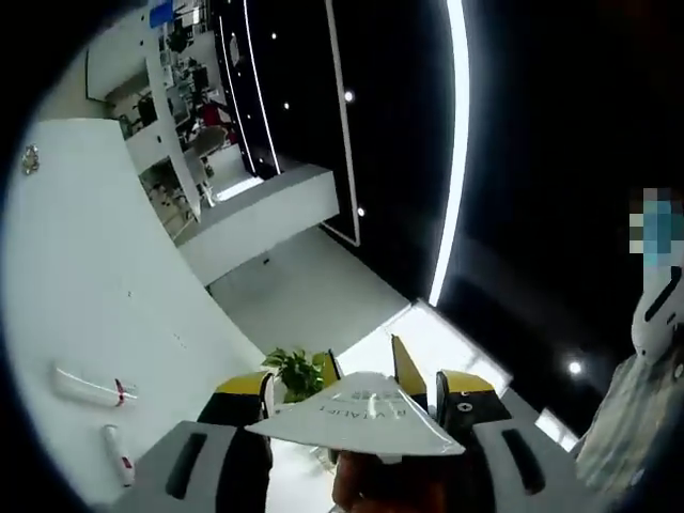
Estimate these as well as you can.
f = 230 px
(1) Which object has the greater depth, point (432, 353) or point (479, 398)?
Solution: point (432, 353)
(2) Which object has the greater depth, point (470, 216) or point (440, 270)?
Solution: point (440, 270)
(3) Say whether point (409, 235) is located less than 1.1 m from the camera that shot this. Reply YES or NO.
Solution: NO
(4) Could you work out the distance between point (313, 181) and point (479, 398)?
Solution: 2.98 m
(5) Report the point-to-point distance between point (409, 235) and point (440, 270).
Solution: 0.65 m
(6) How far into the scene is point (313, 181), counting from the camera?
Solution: 2.73 m
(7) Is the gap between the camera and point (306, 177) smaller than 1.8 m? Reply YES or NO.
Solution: NO
